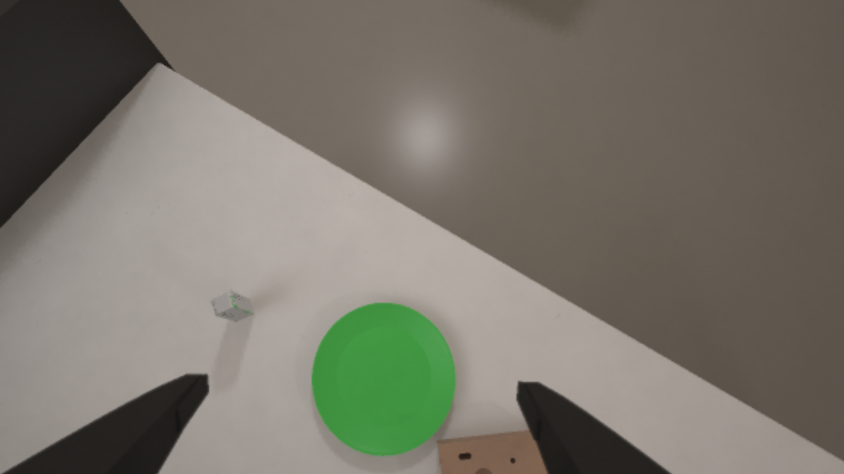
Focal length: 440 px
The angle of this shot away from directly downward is 17 deg.
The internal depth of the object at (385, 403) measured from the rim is 1 centimetre.
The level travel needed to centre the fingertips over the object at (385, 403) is 1 centimetre.
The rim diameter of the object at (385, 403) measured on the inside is 14 centimetres.
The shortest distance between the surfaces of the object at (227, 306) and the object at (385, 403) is 8 centimetres.
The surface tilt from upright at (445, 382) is 68 deg.
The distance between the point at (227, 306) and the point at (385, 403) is 18 centimetres.
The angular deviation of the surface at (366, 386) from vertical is 90 deg.
